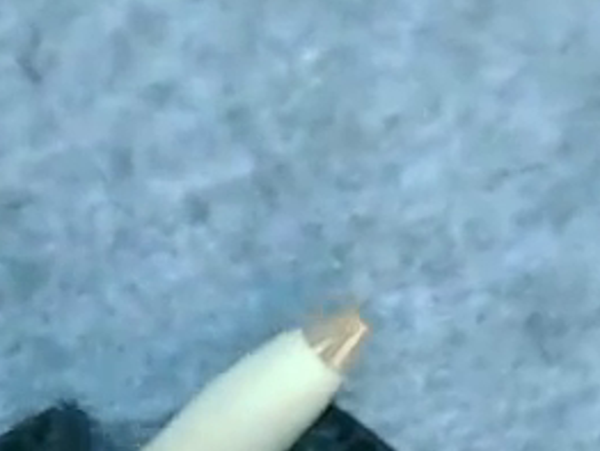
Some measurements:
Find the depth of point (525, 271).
Roughly 116 millimetres.
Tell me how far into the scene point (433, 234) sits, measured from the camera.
It's roughly 112 millimetres from the lens.
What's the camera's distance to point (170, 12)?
96 millimetres.
